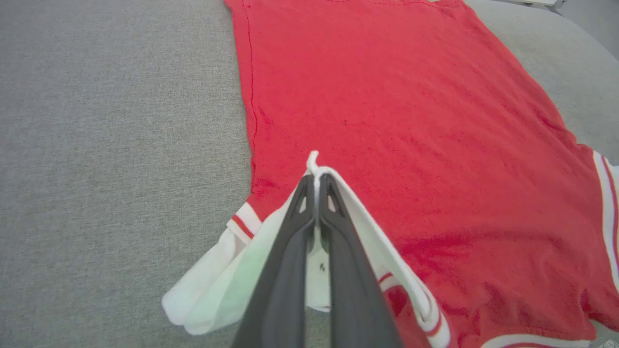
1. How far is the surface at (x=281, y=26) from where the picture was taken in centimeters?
The scene depth at the surface at (x=281, y=26) is 26.2cm.
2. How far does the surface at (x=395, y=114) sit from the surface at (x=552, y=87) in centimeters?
Measured in 3D, the distance from the surface at (x=552, y=87) to the surface at (x=395, y=114) is 24.2cm.
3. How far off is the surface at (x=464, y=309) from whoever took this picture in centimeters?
The distance from the camera to the surface at (x=464, y=309) is 15.0cm.
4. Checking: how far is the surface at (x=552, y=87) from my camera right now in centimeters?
From the lens, the surface at (x=552, y=87) is about 28.5cm away.
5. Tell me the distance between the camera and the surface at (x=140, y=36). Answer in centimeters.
Relative to the camera, the surface at (x=140, y=36) sits at a depth of 22.5cm.
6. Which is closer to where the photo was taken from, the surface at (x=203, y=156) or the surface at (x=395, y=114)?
Between the surface at (x=203, y=156) and the surface at (x=395, y=114), the one more in the foreground is the surface at (x=203, y=156).
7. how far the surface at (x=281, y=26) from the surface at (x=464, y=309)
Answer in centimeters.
Measured in 3D, the distance from the surface at (x=281, y=26) to the surface at (x=464, y=309) is 30.4cm.
